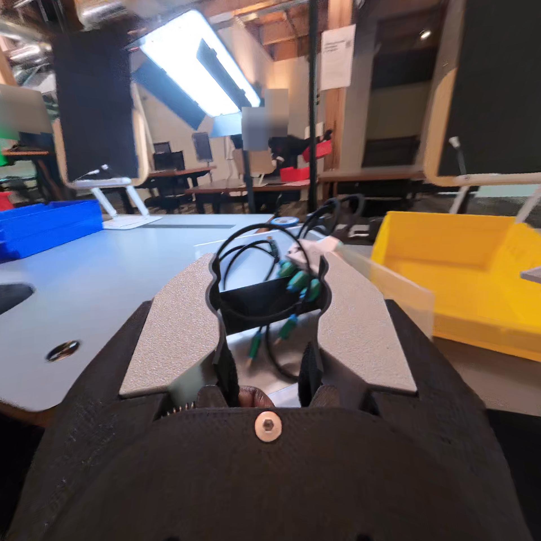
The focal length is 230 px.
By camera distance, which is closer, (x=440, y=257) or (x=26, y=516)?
(x=26, y=516)

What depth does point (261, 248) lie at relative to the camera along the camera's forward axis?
0.418 metres

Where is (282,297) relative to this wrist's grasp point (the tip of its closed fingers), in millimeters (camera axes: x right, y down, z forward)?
(17, 48, 172)

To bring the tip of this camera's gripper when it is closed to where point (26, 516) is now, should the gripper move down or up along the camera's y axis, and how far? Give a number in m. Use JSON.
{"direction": "down", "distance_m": 0.054}

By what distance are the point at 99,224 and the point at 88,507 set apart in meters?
0.971

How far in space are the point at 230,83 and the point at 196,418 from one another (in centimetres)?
76.9

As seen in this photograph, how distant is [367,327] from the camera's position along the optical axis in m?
0.078

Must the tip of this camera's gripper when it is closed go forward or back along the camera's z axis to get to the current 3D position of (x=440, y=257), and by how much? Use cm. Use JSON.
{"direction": "forward", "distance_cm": 34.5}

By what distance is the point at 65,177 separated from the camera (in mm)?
796

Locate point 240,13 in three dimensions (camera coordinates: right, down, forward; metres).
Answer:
(-0.508, -4.308, 3.803)

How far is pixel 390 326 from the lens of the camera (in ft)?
0.257

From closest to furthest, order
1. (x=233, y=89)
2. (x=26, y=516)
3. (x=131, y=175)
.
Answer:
(x=26, y=516), (x=233, y=89), (x=131, y=175)

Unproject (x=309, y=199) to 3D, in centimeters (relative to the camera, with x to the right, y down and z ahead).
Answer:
(28.6, -52.2, 166.6)

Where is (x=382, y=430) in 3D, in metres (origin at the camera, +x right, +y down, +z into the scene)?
(0.024, 0.034, 0.049)

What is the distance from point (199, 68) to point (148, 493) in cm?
83.7

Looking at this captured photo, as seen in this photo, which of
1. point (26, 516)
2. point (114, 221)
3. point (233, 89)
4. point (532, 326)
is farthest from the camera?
point (114, 221)

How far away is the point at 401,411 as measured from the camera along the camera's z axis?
0.181 ft

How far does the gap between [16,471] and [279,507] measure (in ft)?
1.209

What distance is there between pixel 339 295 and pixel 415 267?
47.9cm

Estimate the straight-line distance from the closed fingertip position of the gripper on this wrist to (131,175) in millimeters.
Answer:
830

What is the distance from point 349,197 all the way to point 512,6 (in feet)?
1.584

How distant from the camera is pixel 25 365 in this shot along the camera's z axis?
26.4cm

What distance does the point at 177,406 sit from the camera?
0.211 feet

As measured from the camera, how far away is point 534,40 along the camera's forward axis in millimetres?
430

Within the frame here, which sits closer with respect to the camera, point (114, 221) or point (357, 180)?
point (114, 221)

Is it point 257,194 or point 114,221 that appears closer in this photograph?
point 114,221

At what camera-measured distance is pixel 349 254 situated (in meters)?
0.323
